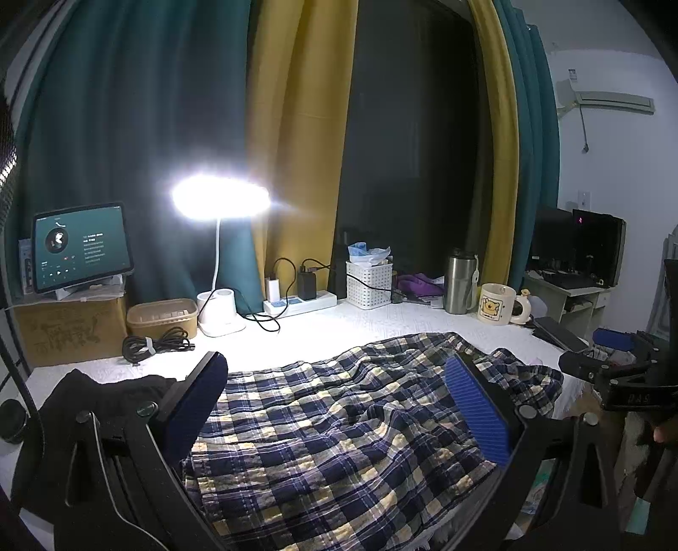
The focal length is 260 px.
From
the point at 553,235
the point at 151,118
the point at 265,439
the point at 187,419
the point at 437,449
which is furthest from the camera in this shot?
the point at 553,235

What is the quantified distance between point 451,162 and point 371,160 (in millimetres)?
393

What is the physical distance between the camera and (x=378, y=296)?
0.685 metres

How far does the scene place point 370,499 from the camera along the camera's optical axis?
17.0cm

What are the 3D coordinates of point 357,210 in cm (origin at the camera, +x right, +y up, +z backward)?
(6.3, 21.7, -78.1)

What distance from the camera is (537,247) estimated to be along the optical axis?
1195 mm

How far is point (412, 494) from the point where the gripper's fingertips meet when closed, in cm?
17.2

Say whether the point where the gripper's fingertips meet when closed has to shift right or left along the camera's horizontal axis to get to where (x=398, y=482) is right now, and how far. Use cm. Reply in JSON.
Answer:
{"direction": "right", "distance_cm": 5.5}

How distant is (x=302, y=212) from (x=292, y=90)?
12.34 inches

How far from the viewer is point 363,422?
0.279 metres

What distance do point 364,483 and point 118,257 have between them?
1.774ft

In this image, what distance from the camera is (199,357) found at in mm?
409

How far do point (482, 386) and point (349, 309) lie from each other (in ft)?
1.987

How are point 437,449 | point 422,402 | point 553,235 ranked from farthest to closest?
point 553,235
point 422,402
point 437,449

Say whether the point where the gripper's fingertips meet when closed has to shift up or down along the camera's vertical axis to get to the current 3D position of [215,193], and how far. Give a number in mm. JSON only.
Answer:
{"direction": "up", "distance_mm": 175}

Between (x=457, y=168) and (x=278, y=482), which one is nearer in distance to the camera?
(x=278, y=482)

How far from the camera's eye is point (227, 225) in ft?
1.573

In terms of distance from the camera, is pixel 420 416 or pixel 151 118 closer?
pixel 420 416

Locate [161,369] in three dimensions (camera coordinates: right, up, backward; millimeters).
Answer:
(-299, -150, -351)

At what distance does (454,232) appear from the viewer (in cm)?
96.5

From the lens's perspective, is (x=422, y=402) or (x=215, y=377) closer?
(x=215, y=377)

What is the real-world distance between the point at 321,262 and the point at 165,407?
637 mm

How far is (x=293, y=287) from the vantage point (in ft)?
2.218

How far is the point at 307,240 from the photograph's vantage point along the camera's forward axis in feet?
2.146

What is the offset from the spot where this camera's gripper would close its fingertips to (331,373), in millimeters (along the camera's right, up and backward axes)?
(-10, -115, -273)

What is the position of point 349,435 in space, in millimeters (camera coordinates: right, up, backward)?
(14, -172, -253)

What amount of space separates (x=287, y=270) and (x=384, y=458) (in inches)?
20.70
